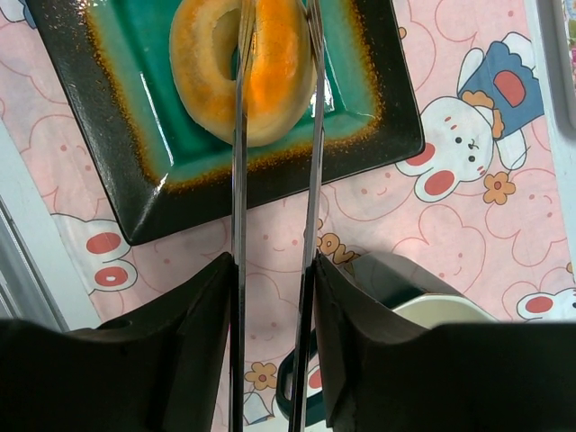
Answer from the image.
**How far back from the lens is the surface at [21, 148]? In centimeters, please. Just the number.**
23.8

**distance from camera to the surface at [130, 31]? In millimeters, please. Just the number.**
221

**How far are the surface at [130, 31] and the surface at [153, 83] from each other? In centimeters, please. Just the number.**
3.4

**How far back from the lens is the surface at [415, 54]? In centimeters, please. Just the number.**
24.2

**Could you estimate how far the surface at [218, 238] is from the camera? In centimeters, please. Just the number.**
25.7

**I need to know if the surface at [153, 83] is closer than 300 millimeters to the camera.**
Yes.

